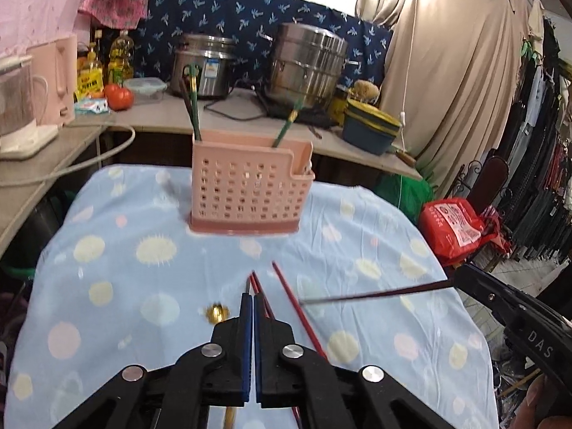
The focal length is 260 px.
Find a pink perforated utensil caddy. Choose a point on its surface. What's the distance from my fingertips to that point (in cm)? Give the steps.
Where the fingertips would meet: at (252, 299), depth ≈ 13.1 cm
Pink perforated utensil caddy: at (249, 187), depth ≈ 36.6 cm
Ahead = object depth - fingertip depth = 36.6 - 13.1 = 23.5 cm
Right of the fingertips ≈ -0.6 cm
Down from the fingertips ≈ -10.0 cm
Total distance = sqrt(ahead^2 + right^2 + down^2) = sqrt(23.5^2 + (-0.6)^2 + (-10.0)^2) = 25.5 cm
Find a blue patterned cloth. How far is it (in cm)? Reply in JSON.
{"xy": [237, 14], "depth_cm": 83.4}
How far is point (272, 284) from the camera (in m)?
0.35
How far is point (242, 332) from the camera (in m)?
0.09
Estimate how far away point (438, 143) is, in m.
1.09
